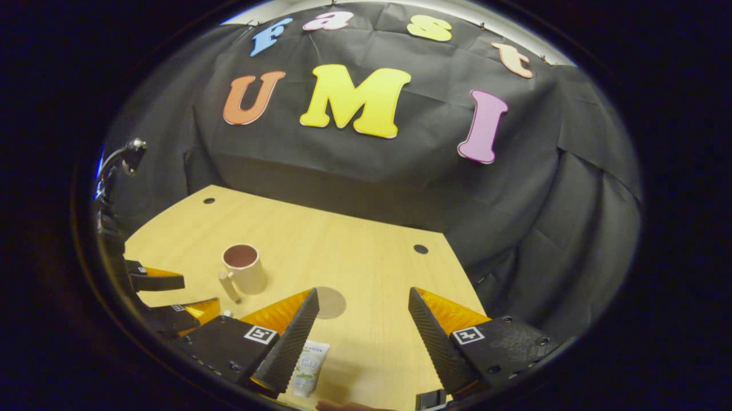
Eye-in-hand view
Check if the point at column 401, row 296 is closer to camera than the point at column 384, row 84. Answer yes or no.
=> Yes.
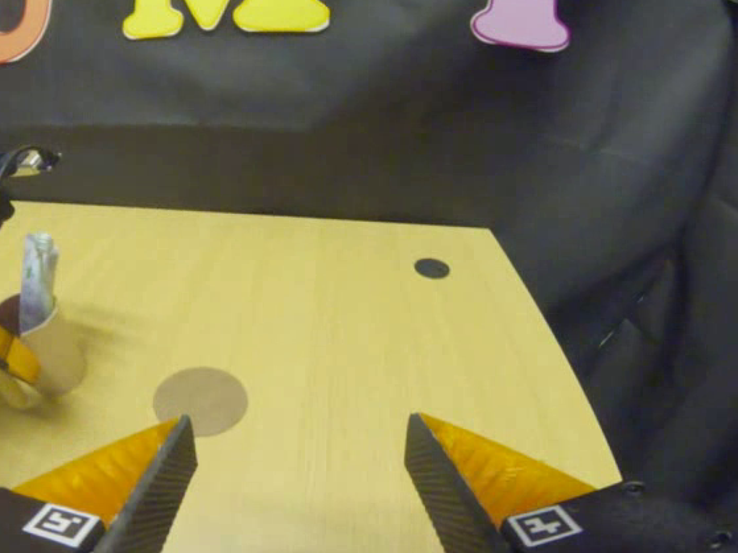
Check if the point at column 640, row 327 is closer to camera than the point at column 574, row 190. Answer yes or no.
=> No.
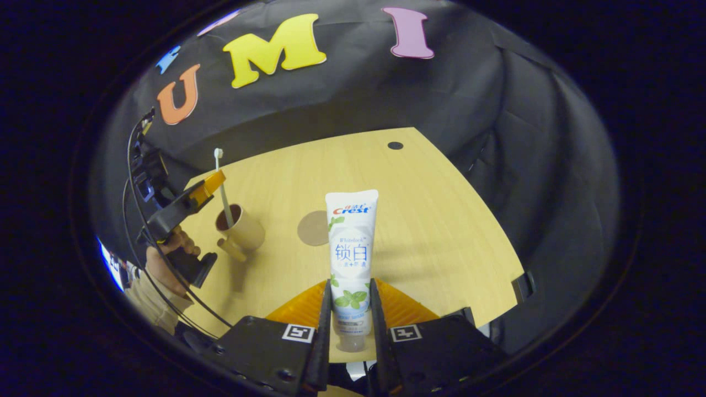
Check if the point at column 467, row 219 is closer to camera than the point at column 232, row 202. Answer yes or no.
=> Yes.
